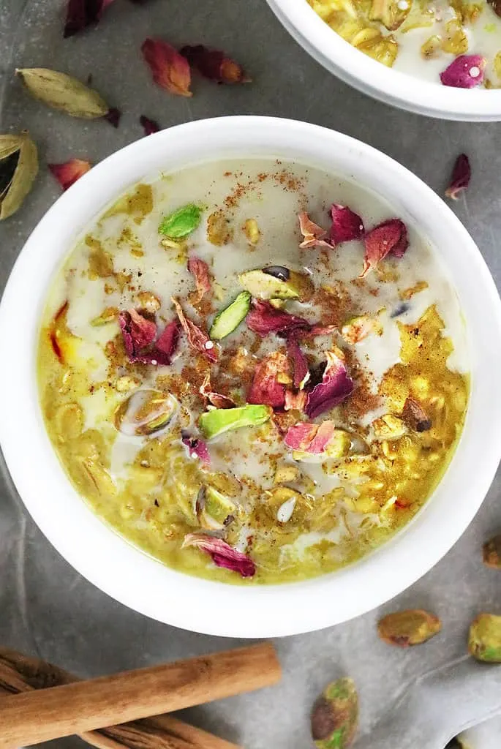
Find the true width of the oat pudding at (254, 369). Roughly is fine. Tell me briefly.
Looks like 8cm.

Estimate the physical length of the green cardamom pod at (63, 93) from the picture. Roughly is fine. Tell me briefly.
I make the green cardamom pod at (63, 93) about 2cm.

